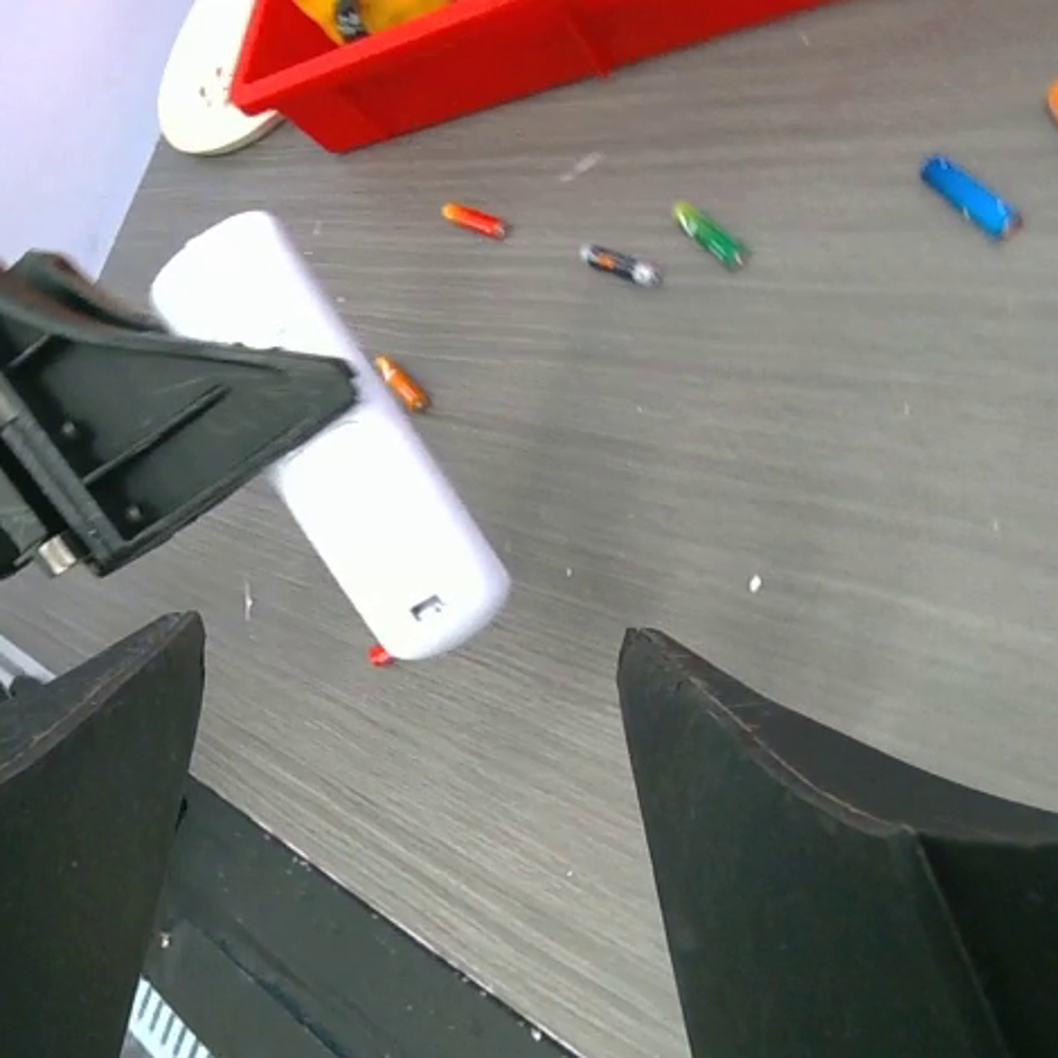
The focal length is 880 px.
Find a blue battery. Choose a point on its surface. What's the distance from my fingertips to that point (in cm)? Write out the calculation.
Where the fingertips would meet: at (407, 646), depth ≈ 14.9 cm
Blue battery: at (984, 208), depth ≈ 31.3 cm
Ahead = object depth - fingertip depth = 31.3 - 14.9 = 16.4 cm
Right of the fingertips ≈ 20.4 cm
Down from the fingertips ≈ -13.7 cm
Distance = sqrt(ahead^2 + right^2 + down^2) = sqrt(16.4^2 + 20.4^2 + (-13.7)^2) = 29.5 cm
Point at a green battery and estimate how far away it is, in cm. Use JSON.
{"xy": [698, 223], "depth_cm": 38.0}
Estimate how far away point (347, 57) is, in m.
0.461
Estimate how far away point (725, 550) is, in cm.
34.3
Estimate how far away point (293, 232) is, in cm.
55.5
